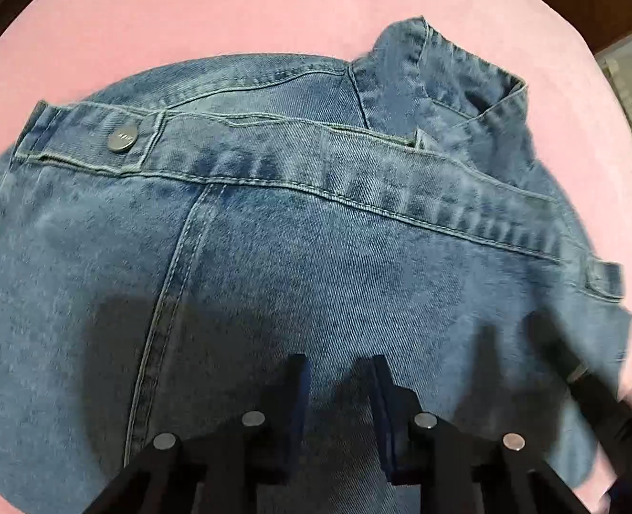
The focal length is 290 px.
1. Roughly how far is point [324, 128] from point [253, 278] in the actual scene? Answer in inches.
approx. 3.3 in
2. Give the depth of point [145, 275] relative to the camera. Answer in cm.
approx. 12.4 cm
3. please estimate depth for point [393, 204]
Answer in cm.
approx. 14.6 cm
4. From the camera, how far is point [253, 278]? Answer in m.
approx. 0.129 m
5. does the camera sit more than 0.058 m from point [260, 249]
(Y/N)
Y
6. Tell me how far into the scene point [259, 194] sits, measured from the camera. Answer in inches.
approx. 5.5 in
